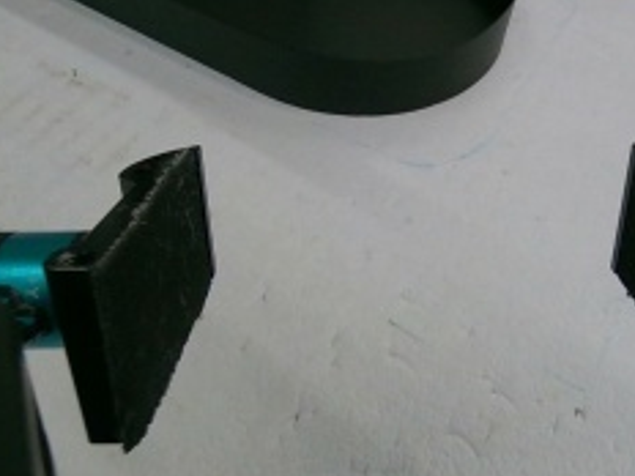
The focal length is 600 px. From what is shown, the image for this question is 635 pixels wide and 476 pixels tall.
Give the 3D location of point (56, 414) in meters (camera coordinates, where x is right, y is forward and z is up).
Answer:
(-0.074, 0.177, -0.050)

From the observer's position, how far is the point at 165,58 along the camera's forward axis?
27.0cm

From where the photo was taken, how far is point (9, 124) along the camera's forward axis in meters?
0.245

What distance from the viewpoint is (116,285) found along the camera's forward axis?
8.1 cm

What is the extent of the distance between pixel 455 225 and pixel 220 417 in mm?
105

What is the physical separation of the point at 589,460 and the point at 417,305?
0.069 m

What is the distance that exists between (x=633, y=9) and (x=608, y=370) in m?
0.218

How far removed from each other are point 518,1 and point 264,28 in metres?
0.137

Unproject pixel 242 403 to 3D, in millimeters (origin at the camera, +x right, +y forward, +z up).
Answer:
(-22, 178, -49)

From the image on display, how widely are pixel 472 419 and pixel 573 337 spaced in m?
0.046

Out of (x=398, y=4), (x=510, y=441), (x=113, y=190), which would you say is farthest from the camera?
(x=398, y=4)

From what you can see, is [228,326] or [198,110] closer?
[228,326]

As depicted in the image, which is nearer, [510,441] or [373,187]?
[510,441]

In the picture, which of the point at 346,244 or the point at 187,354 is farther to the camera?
the point at 346,244

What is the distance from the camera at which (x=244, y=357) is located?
7.37 inches

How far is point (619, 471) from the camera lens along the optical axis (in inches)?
6.51

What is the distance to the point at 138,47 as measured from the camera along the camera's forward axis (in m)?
0.274

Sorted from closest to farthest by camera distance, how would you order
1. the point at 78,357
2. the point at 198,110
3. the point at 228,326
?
the point at 78,357 < the point at 228,326 < the point at 198,110

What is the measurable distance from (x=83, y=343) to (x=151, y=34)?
22.8cm

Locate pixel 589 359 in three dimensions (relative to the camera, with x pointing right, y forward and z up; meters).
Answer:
(0.088, 0.185, -0.039)

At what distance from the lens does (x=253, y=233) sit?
0.215 meters

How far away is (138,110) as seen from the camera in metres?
0.251

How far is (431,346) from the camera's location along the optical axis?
0.189 metres
